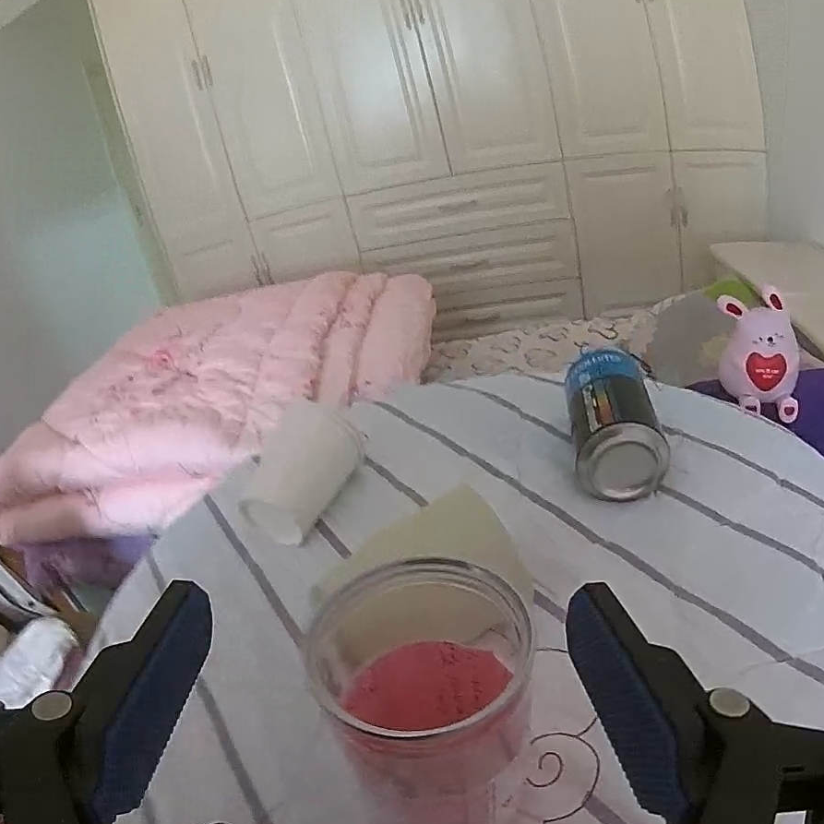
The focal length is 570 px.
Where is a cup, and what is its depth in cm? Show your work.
Location: (312, 454)
Endpoints: (256, 526), (340, 412)
Size in pixels = sqrt((340 - 256)**2 + (526 - 412)**2) = 142 px
Actual size ~ 10.5 cm
Depth = focal length * actual size / size in pixels = 570 * 10.5 / 142 = 42.1 cm
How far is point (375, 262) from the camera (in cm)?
201.9
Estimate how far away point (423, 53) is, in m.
1.583
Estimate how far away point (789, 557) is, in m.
0.274
